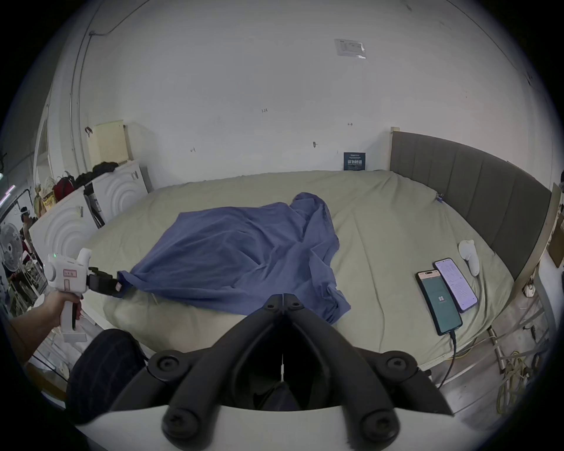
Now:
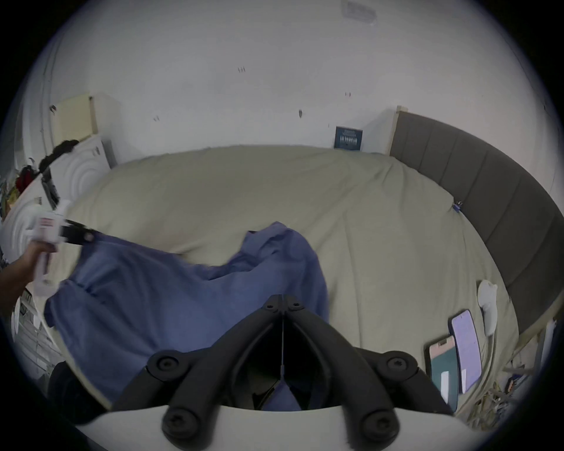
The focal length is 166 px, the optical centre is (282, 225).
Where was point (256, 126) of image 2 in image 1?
[280, 157]
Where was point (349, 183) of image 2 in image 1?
[355, 193]
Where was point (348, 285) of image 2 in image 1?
[358, 243]
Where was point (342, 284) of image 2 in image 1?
[354, 242]
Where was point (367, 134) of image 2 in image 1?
[369, 155]
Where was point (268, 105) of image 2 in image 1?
[288, 139]
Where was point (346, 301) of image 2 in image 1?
[358, 250]
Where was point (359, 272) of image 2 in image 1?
[364, 237]
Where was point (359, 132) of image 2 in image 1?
[363, 154]
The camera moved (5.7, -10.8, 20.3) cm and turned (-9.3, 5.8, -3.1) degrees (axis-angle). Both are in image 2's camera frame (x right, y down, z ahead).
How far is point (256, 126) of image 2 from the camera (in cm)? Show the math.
In image 1: (280, 157)
Lens distortion: too large to triangulate
Depth by eye ≈ 88.7 cm
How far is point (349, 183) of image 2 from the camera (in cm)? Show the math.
In image 1: (355, 193)
Lens distortion: too large to triangulate
Depth by eye ≈ 48.5 cm
